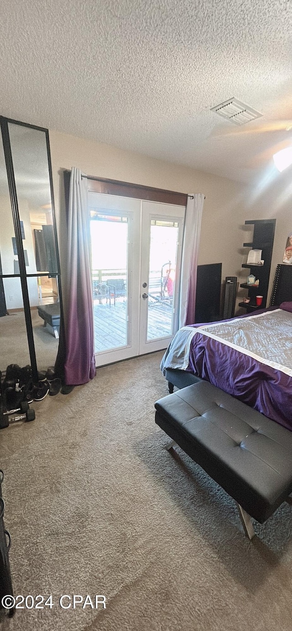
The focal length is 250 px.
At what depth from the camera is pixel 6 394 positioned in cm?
228

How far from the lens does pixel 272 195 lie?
12.5 ft

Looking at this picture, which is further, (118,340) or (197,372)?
(118,340)

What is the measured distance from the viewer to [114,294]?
122 inches

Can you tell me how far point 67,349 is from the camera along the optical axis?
2.62 meters

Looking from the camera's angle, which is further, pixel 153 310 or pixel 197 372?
pixel 153 310

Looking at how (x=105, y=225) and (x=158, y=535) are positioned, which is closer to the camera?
(x=158, y=535)

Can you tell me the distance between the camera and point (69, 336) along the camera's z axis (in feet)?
8.45

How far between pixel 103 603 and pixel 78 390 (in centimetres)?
171

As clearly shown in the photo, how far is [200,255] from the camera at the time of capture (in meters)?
3.66

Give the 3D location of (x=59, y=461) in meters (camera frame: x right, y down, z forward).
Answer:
(-0.61, 1.04, 1.81)

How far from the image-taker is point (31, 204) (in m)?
2.25

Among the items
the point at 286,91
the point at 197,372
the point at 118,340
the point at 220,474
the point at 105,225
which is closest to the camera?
the point at 220,474

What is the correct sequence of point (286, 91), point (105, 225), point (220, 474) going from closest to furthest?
point (220, 474) < point (286, 91) < point (105, 225)

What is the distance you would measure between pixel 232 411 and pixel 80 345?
5.34 feet

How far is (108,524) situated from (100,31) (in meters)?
2.48

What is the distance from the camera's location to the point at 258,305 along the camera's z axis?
12.8 feet

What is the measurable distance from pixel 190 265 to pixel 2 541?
3083 mm

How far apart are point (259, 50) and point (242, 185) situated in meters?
2.80

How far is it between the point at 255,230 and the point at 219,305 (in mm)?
1260

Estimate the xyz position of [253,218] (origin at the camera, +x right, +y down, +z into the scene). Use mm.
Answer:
(1726, -1565, 4094)

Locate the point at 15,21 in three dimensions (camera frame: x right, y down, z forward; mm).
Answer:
(-574, -1295, 1122)

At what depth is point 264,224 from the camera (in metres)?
3.73
